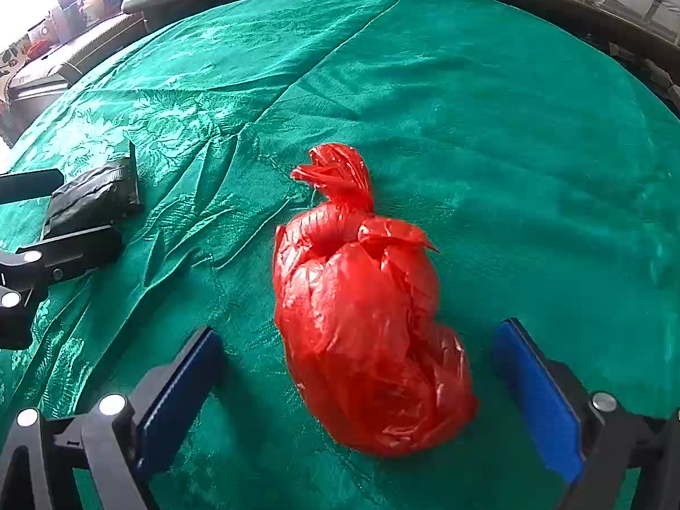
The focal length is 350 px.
estimated width of the knotted red plastic bag near (x=367, y=318):
0.046 m.
distance camera to the knotted red plastic bag near (x=367, y=318):
0.081 m.
